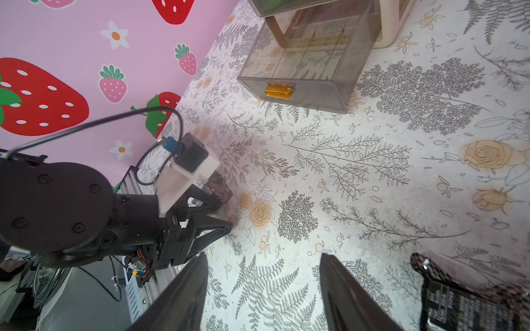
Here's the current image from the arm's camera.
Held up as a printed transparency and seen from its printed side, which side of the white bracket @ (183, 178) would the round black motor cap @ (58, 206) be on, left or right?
Left
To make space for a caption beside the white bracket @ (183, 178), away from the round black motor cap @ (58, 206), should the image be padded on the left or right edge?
Right
